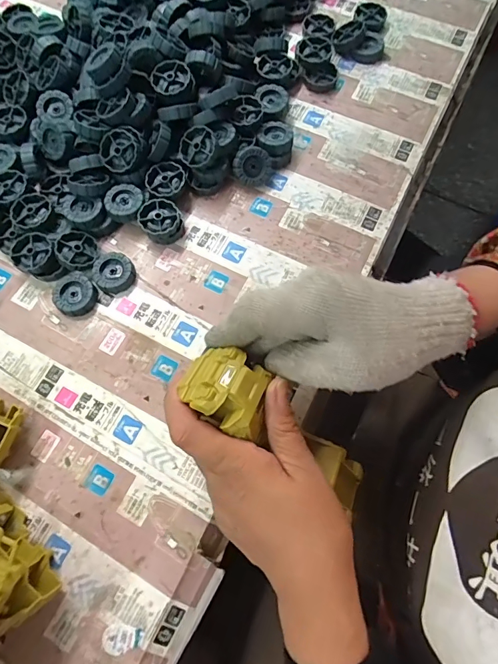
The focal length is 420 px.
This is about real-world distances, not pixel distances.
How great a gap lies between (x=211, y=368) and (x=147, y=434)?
11.6 cm

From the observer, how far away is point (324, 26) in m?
0.48

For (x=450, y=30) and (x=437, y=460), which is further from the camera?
(x=450, y=30)

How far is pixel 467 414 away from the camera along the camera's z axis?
0.30m

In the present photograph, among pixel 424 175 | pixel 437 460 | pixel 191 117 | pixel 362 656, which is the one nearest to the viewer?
pixel 362 656

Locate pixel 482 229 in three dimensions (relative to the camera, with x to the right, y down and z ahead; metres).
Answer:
(0.637, -0.285, 1.155)

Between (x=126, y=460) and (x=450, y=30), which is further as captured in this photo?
(x=450, y=30)

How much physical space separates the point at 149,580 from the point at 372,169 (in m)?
0.43

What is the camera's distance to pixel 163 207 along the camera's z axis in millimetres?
407

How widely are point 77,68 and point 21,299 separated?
26.1 centimetres

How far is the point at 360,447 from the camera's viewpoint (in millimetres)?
420

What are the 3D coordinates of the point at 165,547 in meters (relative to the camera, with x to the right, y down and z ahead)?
(-0.066, 0.166, 0.338)

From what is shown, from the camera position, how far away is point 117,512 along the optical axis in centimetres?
34.5

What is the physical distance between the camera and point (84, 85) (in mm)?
417

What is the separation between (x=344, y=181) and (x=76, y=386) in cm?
33.5

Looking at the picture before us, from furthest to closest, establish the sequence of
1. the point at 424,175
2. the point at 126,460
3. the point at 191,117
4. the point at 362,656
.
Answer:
the point at 424,175
the point at 191,117
the point at 126,460
the point at 362,656

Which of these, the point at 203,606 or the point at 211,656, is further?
the point at 211,656

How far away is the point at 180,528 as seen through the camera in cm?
34.1

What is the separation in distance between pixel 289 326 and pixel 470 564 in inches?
6.94

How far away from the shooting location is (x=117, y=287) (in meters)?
0.39

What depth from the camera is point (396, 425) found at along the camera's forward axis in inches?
15.53

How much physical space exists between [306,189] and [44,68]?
317mm

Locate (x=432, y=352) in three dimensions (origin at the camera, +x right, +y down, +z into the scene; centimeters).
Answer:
(11.4, 1.1, 26.8)
